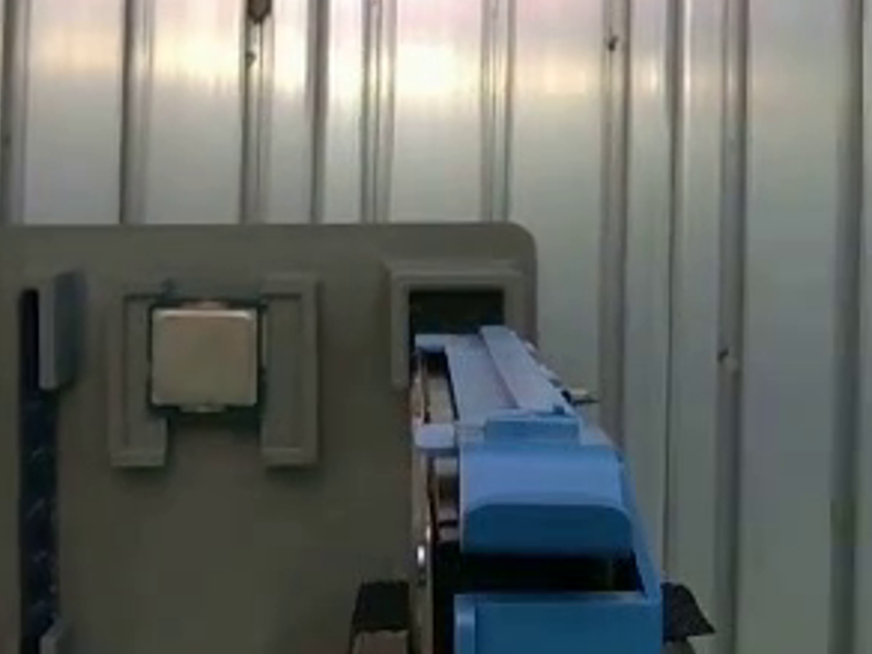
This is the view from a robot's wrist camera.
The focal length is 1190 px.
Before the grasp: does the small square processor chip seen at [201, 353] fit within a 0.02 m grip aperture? no
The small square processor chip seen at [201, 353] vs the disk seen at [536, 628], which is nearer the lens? Closer: the disk
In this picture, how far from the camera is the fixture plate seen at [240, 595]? 37.9 cm from the camera.
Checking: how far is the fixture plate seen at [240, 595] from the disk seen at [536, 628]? Around 28.3 cm, point to point.
